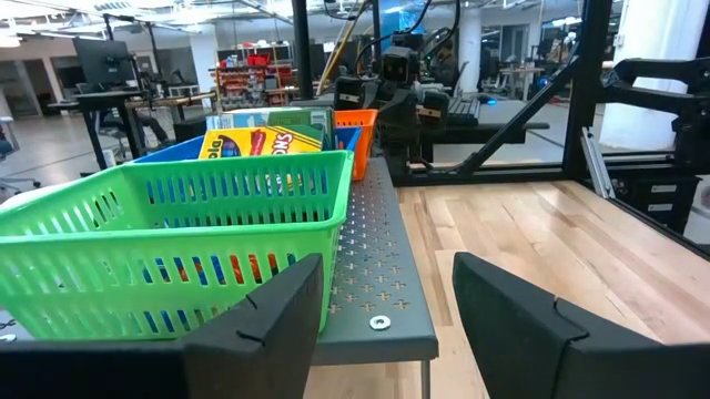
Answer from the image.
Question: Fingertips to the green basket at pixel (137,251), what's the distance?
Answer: Around 9.6cm, I'd say.

